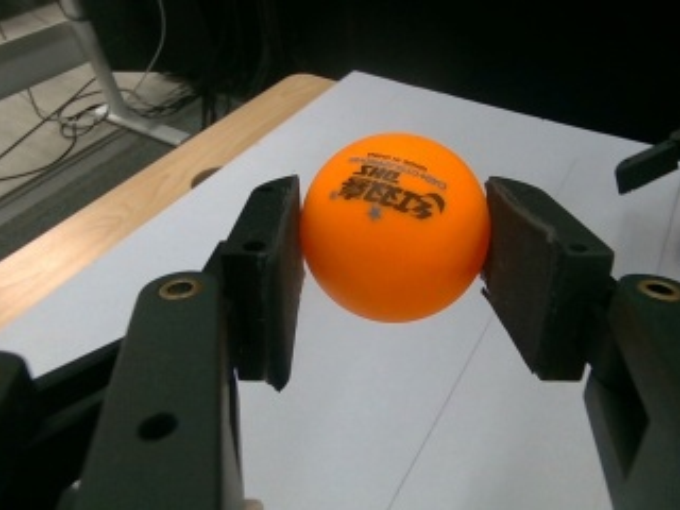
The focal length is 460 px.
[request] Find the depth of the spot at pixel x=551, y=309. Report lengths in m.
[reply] around 0.077 metres
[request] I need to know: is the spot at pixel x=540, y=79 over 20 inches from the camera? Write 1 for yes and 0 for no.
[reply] 1
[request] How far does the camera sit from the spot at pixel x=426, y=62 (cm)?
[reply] around 131.2 centimetres
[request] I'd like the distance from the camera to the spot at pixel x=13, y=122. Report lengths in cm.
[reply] around 197.0 centimetres
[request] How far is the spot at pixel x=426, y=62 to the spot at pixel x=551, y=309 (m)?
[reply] around 1.375 metres
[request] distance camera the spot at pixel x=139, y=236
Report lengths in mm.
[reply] around 404 millimetres
